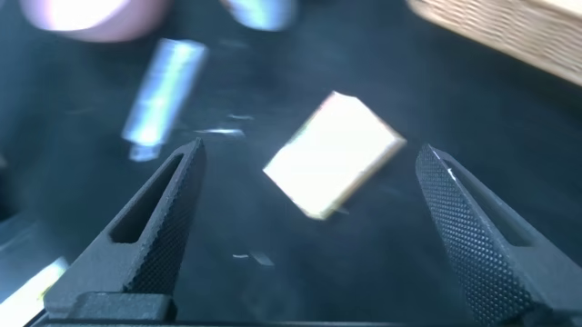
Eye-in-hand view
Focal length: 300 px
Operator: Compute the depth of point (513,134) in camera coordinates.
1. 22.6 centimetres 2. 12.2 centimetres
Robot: 1.
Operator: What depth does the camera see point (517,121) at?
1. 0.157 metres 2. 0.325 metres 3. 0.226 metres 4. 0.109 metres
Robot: 3.
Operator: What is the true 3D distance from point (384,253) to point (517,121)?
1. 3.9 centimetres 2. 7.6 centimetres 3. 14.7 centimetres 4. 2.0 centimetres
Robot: 3.
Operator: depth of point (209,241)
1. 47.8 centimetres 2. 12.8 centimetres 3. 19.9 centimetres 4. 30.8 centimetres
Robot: 4.
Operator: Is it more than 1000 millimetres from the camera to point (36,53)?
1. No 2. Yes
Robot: 1.
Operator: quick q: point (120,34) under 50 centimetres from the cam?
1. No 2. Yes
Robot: 2.
